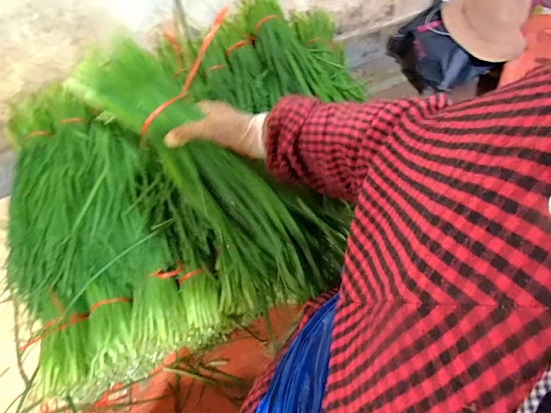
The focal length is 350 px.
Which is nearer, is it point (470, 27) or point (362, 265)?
point (362, 265)

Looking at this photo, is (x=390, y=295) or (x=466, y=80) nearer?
(x=390, y=295)

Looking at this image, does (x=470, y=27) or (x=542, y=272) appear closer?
(x=542, y=272)

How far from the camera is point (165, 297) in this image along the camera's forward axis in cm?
64.9

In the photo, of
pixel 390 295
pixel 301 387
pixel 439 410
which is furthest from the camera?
pixel 301 387

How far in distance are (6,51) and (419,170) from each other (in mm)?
894

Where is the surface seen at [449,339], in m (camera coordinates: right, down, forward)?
(0.079, 0.061, 0.158)

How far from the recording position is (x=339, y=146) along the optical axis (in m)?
0.379

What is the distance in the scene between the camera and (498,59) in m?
1.059

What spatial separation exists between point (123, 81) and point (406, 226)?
16.04 inches

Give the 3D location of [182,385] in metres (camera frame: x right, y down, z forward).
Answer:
(-0.209, 0.403, 0.781)

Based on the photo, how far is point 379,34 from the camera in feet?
3.589

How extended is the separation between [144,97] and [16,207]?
0.462 meters

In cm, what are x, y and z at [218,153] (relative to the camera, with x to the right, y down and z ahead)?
(-7.4, -6.8, 45.1)

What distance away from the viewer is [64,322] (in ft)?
2.106

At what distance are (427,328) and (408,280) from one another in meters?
0.025

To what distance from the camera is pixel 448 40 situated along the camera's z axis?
1.038 m

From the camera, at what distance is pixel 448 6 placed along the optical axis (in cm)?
103.6

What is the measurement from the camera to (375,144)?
34.8 centimetres

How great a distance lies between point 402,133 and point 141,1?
2.387 ft

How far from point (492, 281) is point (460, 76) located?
1145mm

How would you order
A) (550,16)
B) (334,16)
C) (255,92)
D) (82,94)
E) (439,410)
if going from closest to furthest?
(439,410)
(82,94)
(255,92)
(334,16)
(550,16)

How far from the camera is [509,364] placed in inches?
5.32
